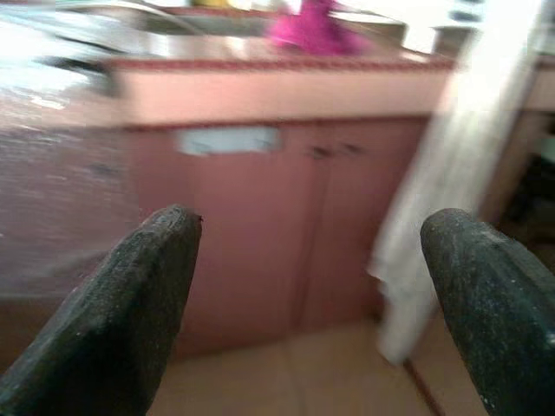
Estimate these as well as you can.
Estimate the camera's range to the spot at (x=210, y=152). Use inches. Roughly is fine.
21 inches
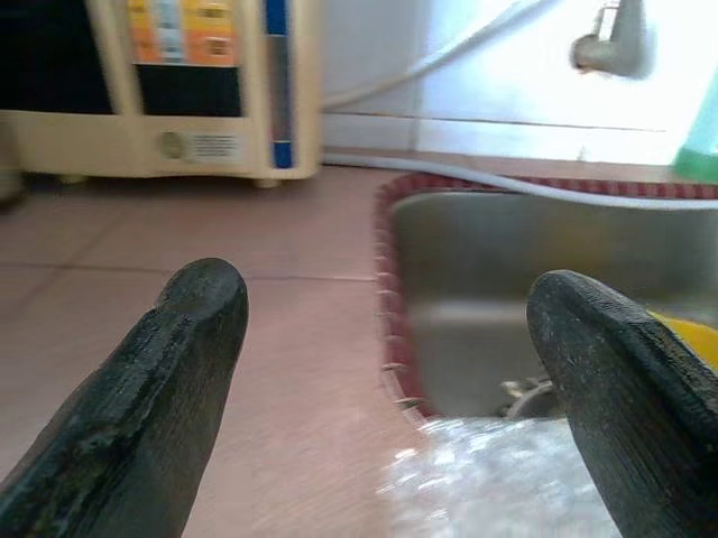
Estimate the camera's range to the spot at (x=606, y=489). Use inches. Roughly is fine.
3 inches
